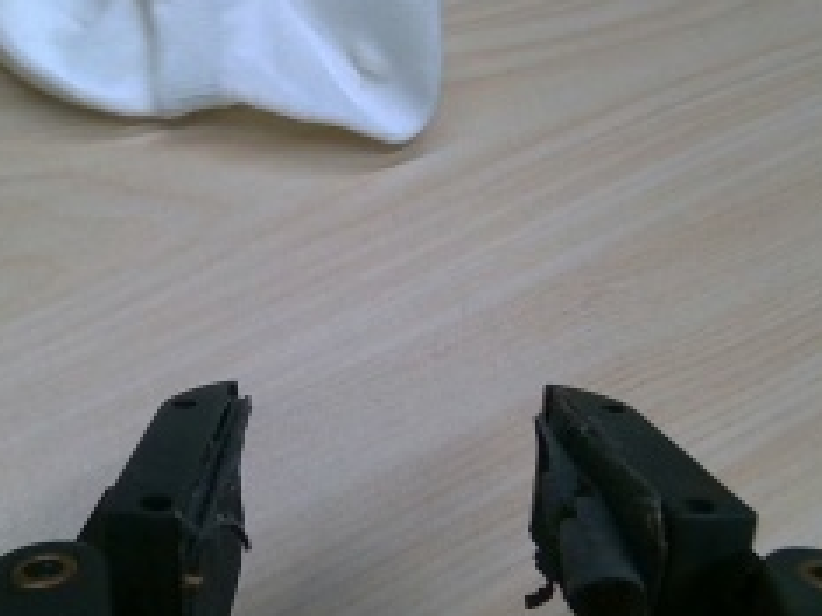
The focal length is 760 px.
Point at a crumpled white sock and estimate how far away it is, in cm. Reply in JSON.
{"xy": [215, 50], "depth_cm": 16.9}
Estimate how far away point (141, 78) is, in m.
0.17
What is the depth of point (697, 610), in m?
0.07
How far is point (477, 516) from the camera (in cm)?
13.7
